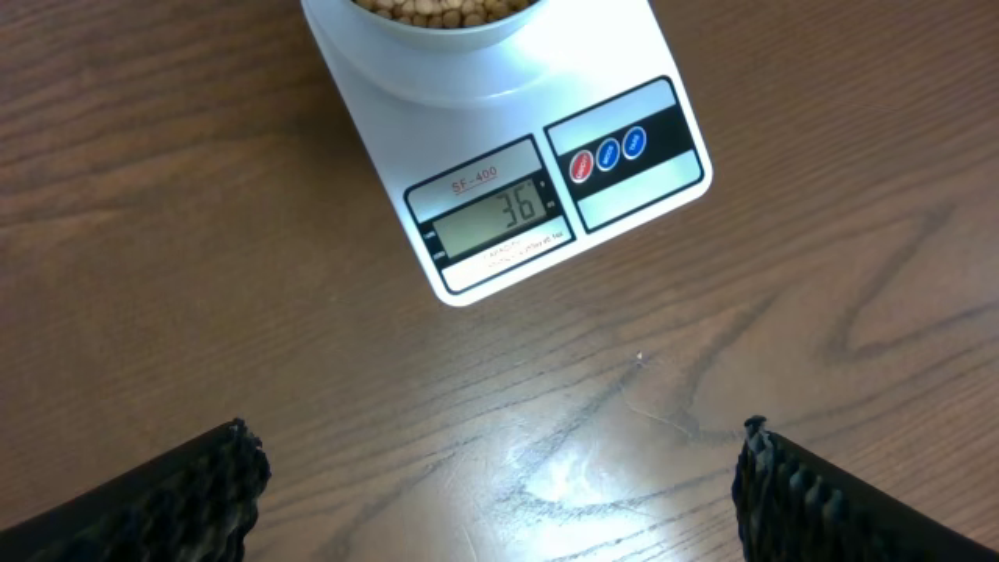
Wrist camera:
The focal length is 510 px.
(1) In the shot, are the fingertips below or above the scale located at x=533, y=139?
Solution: The fingertips appear below the scale located at x=533, y=139 in the shot.
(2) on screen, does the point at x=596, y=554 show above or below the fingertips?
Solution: The point at x=596, y=554 appears below the fingertips in the shot.
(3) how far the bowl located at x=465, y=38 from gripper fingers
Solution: It measures 151 mm.
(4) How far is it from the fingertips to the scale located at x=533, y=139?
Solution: Around 176 mm to the scale located at x=533, y=139.
